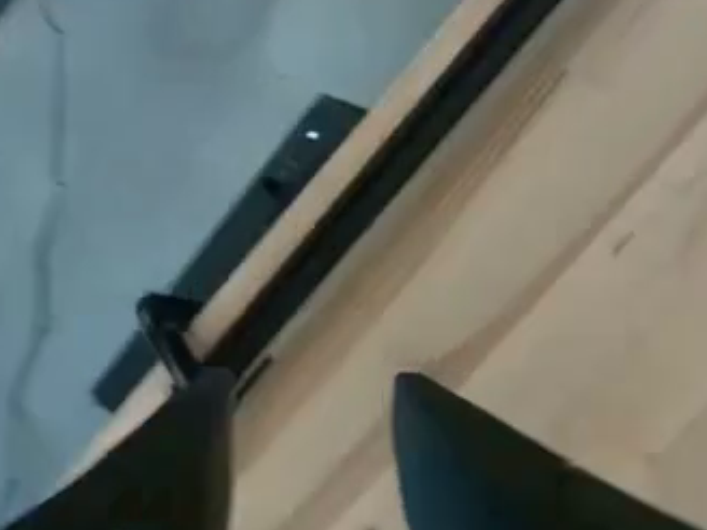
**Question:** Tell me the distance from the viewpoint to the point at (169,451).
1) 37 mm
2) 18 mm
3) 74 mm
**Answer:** 3)

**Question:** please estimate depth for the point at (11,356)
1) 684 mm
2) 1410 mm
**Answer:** 2)

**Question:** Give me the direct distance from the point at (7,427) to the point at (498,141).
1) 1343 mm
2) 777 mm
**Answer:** 1)

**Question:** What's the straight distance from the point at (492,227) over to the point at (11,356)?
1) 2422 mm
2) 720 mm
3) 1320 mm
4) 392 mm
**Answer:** 3)

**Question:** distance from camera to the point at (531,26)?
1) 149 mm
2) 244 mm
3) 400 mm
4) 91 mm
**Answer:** 3)

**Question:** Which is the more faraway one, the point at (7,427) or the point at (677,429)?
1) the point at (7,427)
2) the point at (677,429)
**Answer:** 1)

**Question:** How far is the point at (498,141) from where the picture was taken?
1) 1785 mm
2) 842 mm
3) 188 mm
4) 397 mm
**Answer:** 4)

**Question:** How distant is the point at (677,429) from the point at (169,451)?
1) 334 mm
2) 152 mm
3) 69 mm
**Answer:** 1)

